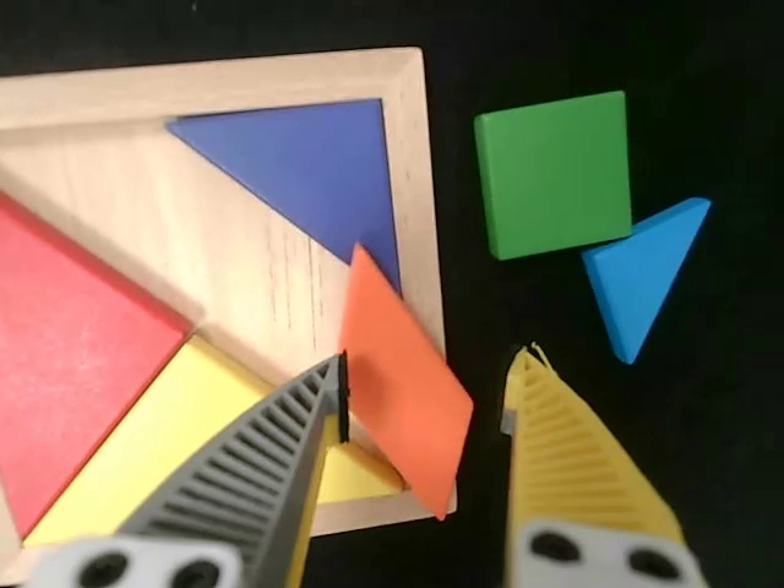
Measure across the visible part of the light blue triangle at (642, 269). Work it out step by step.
Real size ≈ 2.4 cm
Edges: (596, 246), (673, 284)
Size in the image = √((673 − 596)² + (284 − 246)²) = 86 px
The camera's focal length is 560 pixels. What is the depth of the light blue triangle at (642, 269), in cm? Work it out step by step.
Depth = focal length × real size / size in the image = 560 × 2.4 / 86 = 15.6 cm
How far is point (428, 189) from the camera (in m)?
0.140
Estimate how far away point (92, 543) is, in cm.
7.1
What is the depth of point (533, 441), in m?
0.097
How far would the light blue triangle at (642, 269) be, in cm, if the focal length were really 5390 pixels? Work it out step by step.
Depth = focal length × real size / size in the image = 5390 × 2.4 / 86 = 150.4 cm
